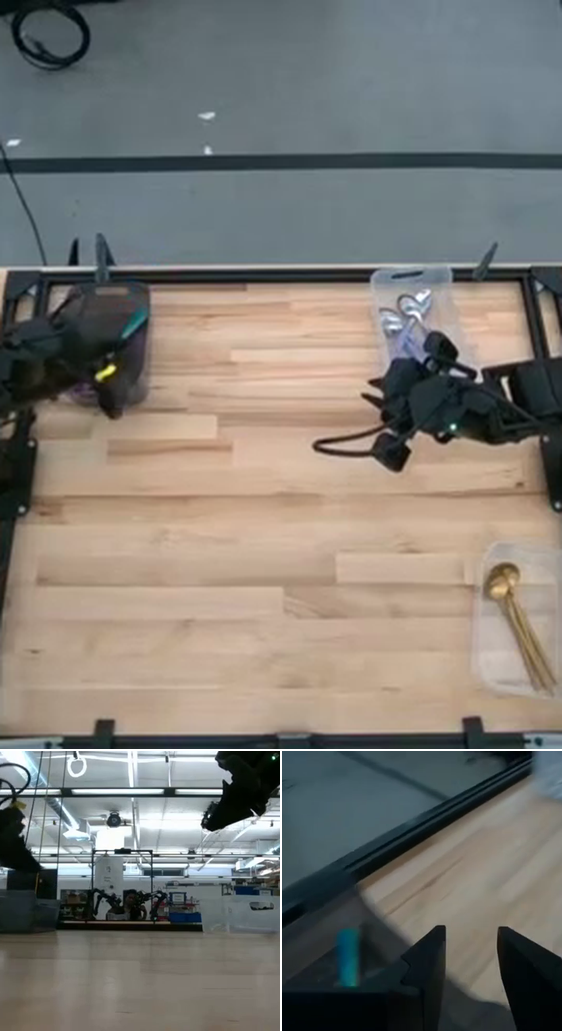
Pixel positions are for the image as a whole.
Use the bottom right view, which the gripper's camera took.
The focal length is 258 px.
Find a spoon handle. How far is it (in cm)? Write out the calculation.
Location: (348, 955)
Opposite edges: (338, 957), (358, 957)
Apparent span = 358 - 338 = 20 px
Physical span ≈ 1.8 cm
Depth = focal length · physical span / apparent span = 258 · 1.8 / 20 = 23.2 cm
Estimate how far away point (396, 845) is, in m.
0.33
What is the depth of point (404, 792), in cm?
215.1
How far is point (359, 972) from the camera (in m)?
0.23
